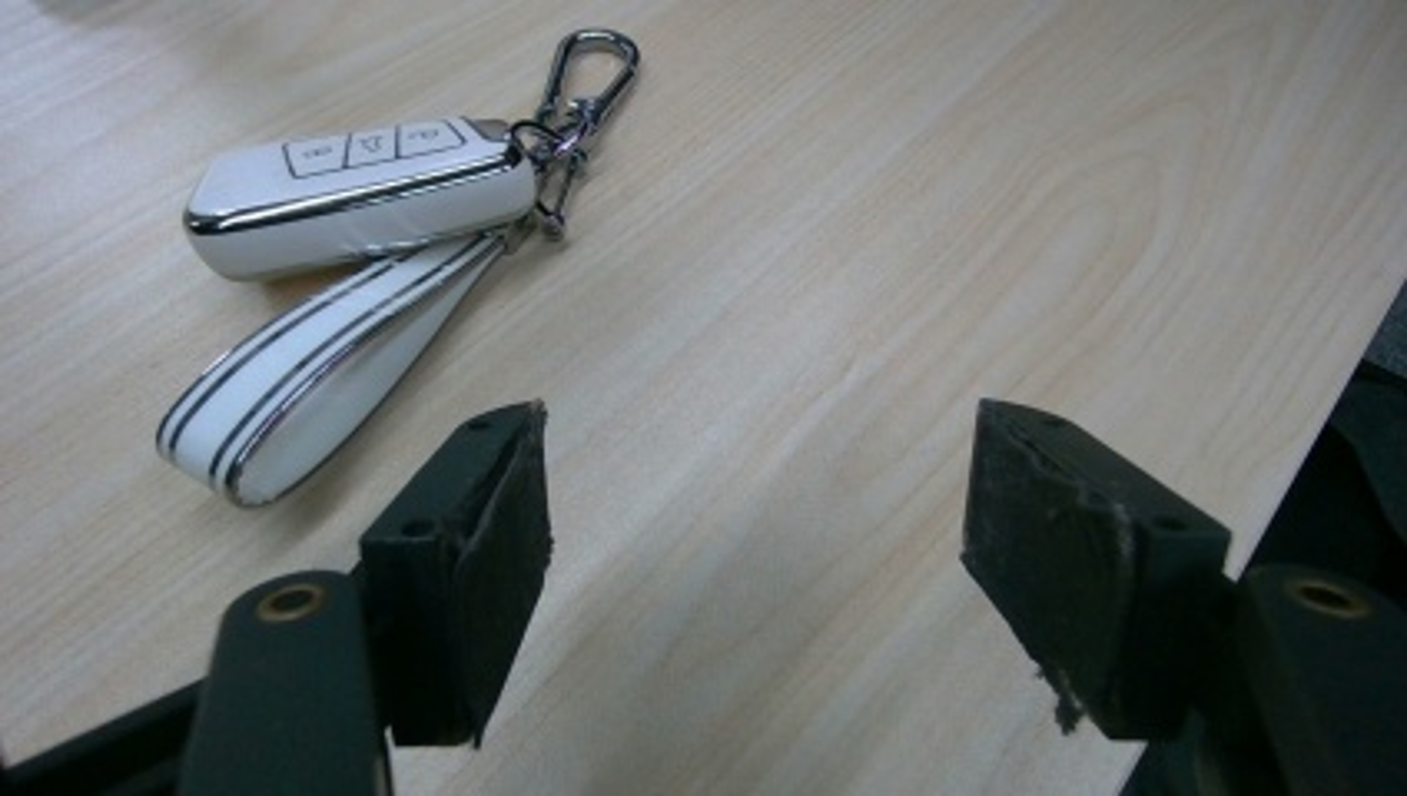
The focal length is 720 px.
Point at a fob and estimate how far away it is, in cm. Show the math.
Location: (310, 203)
Edges: (187, 228), (525, 158)
Size in the image = √((525 - 187)² + (228 - 158)²) = 345 px
Actual size ≈ 6.5 cm
Distance from the camera = focal length · actual size / size in the image = 720 · 6.5 / 345 = 13.6 cm
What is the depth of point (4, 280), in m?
0.15
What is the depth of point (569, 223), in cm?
16.8
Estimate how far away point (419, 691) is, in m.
0.07
